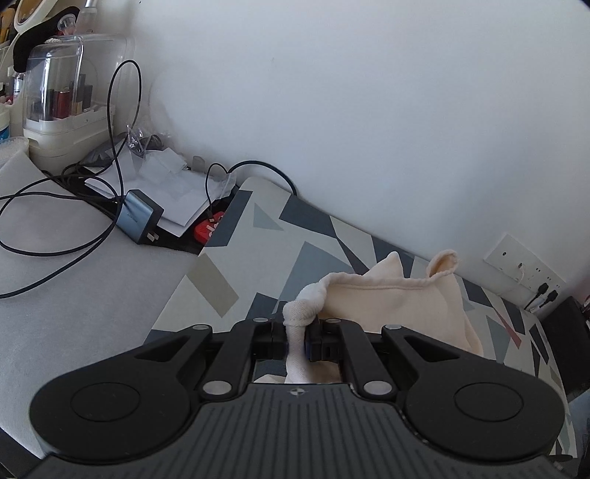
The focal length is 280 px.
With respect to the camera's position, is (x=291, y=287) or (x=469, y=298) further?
(x=469, y=298)

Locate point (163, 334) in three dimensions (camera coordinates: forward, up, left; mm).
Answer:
(240, -92, 132)

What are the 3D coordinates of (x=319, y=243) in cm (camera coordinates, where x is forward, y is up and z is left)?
(46.7, -0.2, -3.8)

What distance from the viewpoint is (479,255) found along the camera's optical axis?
1.825 ft

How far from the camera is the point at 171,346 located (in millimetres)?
78

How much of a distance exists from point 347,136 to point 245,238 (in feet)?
0.831

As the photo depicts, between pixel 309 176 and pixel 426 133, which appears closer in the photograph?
pixel 426 133

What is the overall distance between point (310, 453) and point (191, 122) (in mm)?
549

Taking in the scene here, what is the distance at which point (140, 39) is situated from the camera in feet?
1.200

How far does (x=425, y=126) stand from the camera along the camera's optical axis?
42.4 centimetres

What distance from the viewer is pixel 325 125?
0.454 metres

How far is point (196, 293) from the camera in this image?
0.995 ft

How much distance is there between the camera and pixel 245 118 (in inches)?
18.11

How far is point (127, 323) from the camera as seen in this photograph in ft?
0.751

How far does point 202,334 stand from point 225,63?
0.479 metres

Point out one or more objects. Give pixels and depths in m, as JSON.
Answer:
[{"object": "white wall", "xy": [368, 92], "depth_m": 0.407}]

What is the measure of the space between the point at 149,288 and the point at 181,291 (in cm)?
3.8

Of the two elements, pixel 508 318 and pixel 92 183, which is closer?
pixel 92 183
